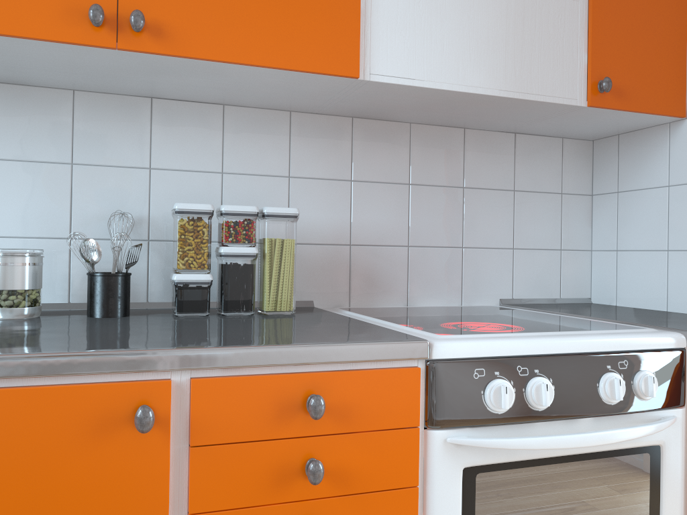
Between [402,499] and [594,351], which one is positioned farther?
[594,351]

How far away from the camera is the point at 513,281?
6.26 ft

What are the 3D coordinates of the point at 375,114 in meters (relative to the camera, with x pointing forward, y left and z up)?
(1.69, -0.14, 0.39)

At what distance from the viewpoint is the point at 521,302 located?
191 cm

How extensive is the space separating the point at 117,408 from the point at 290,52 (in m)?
0.81

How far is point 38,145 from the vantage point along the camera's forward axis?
146 cm

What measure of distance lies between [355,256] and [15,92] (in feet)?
3.20

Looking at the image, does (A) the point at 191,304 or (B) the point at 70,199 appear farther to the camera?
(B) the point at 70,199

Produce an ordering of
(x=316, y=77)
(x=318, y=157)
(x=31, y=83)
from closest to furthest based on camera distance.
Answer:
(x=316, y=77), (x=31, y=83), (x=318, y=157)

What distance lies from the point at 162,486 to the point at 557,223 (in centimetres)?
153

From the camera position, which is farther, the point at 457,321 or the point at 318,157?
the point at 318,157

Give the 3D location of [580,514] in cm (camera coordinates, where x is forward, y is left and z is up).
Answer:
(116, -50, -52)

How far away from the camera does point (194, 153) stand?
62.1 inches

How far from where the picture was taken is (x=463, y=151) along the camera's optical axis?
184 centimetres

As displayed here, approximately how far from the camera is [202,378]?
0.93 metres

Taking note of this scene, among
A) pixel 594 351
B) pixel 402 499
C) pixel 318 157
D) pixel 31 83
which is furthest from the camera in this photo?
pixel 318 157

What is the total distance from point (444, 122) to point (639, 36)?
1.83 ft

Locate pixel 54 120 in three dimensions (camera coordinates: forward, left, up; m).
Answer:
(1.47, 0.67, 0.32)

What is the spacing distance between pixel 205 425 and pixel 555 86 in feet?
3.98

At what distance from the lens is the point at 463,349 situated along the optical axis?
108 centimetres

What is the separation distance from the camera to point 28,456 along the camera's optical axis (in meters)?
0.84

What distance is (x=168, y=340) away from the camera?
986 millimetres

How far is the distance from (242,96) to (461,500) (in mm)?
1064
